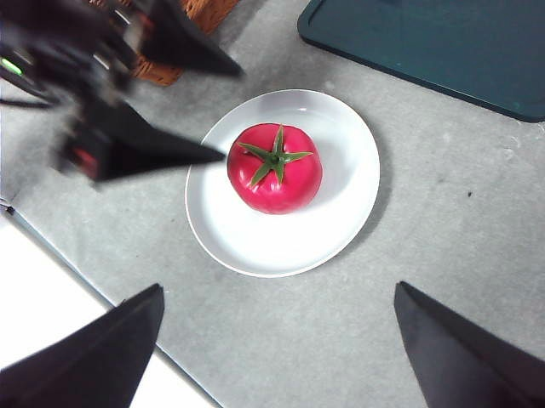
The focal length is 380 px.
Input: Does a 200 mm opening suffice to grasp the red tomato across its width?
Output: Yes.
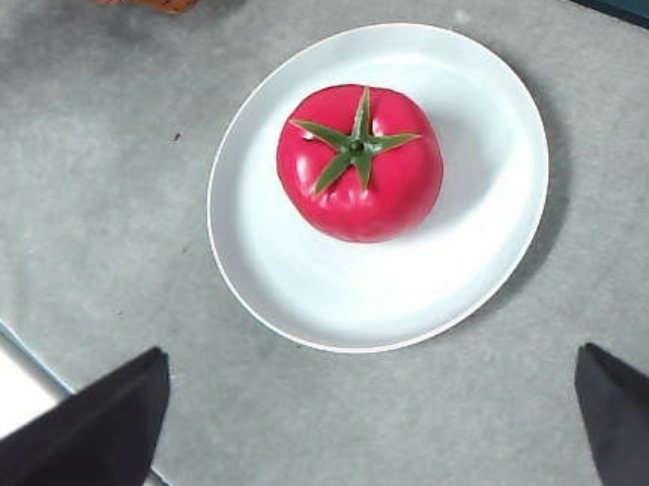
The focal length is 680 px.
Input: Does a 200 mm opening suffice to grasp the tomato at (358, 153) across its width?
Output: Yes.
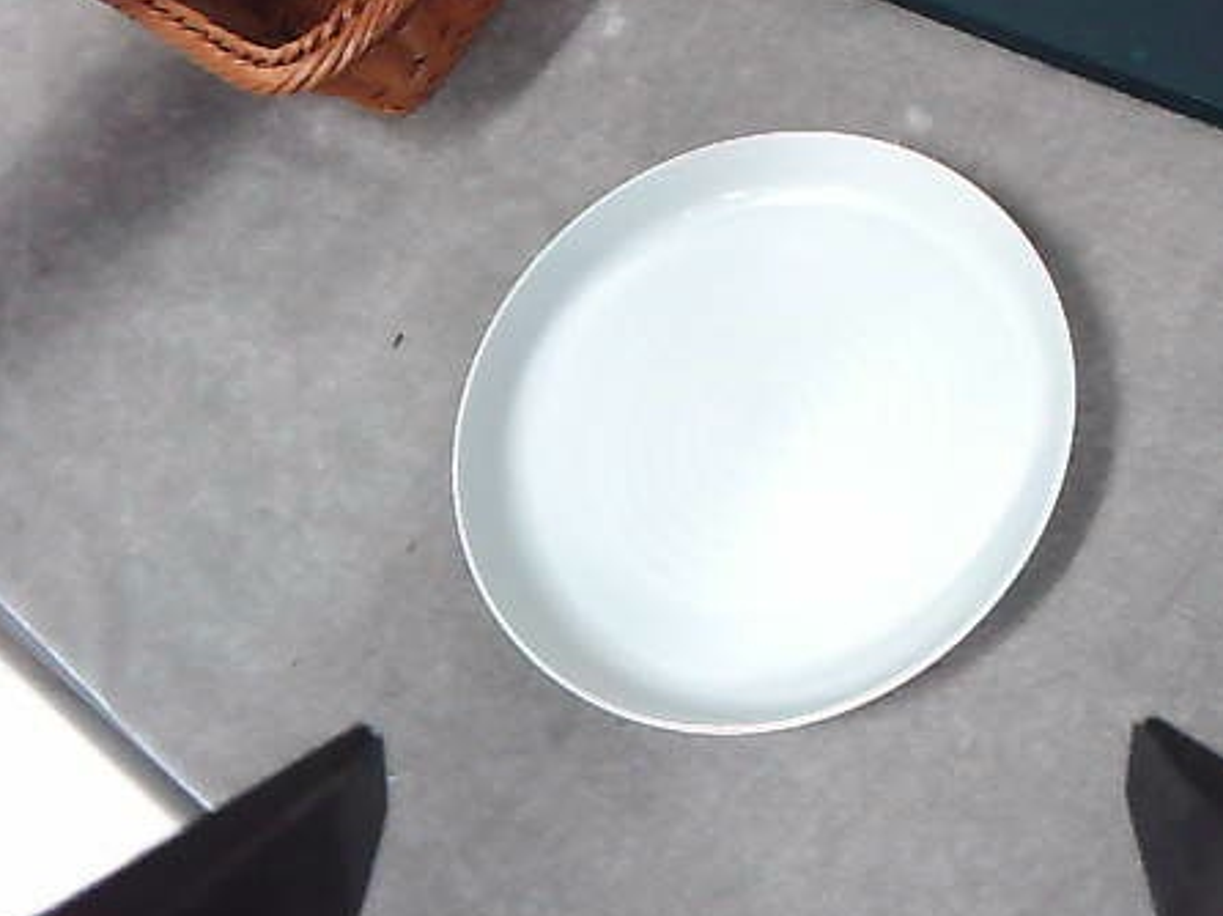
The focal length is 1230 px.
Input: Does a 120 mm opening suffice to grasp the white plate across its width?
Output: No.
